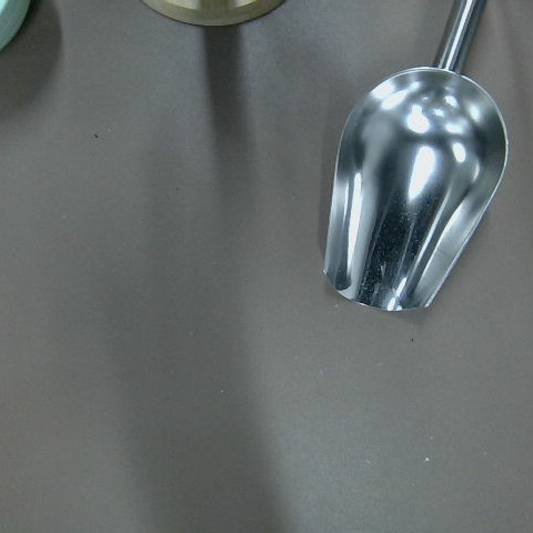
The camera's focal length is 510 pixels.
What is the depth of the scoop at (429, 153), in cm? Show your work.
Real size ≈ 10.0 cm
Edge pixels: (343, 132), (503, 172)
Size in pixels = √((503 − 343)² + (172 − 132)²) = 165 px
Depth = focal length × real size / size in pixels = 510 × 10.0 / 165 = 30.9 cm
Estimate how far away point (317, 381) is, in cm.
34.1
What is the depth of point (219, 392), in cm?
34.2
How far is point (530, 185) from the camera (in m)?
0.338
